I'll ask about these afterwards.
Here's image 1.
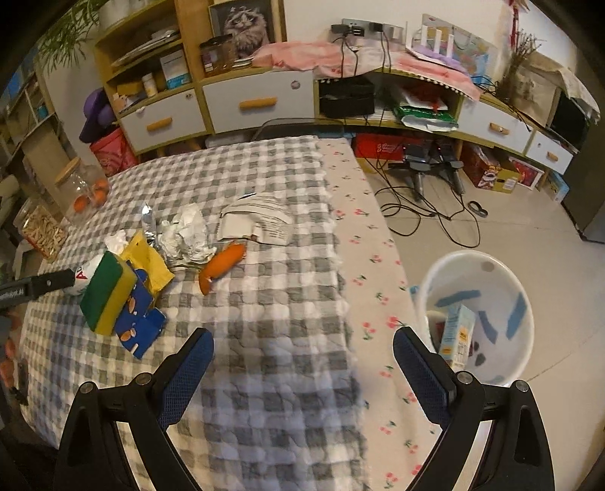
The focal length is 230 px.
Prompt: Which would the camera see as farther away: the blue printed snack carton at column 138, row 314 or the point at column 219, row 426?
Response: The blue printed snack carton at column 138, row 314.

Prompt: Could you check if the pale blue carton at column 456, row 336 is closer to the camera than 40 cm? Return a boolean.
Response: True

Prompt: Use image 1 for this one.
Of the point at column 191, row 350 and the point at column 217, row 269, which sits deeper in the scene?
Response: The point at column 217, row 269.

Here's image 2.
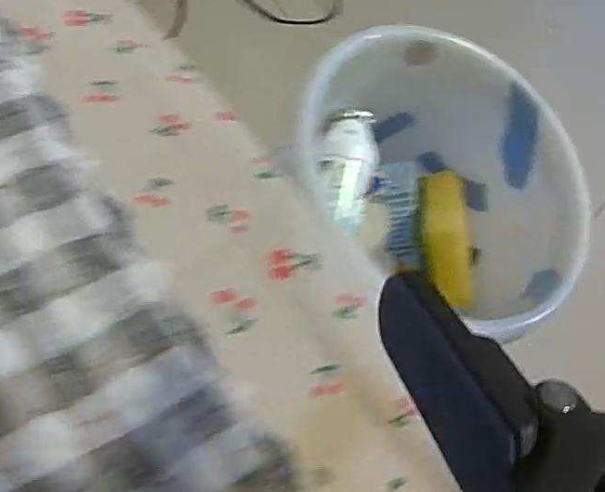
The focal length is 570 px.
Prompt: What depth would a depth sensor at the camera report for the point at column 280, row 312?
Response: 21.6 cm.

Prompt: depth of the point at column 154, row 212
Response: 21.4 cm.

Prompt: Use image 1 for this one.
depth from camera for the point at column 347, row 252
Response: 26.0 cm.

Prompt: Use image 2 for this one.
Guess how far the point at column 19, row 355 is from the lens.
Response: 16.8 cm.

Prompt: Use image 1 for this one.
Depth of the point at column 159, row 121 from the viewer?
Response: 62.4 cm.

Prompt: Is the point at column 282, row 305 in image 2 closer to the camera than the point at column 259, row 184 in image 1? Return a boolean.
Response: True

